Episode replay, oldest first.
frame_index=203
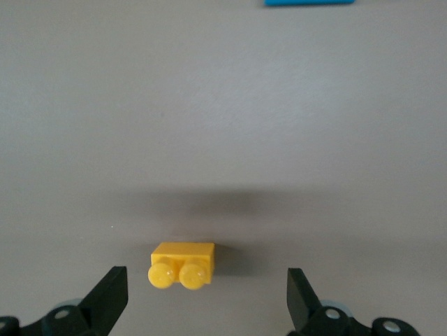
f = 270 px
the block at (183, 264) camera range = 277 mm
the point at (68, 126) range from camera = 307 mm
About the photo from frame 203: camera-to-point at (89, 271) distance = 324 mm
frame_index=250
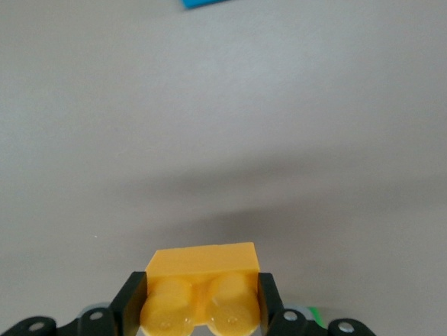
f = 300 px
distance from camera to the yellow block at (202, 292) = 148 mm
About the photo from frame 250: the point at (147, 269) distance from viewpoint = 158 mm
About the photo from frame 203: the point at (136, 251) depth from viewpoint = 317 mm
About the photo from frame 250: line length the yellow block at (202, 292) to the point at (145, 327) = 31 mm
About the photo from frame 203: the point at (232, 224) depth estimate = 307 mm
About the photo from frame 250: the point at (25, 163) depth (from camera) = 369 mm
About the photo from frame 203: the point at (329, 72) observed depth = 285 mm
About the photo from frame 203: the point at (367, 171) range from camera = 293 mm
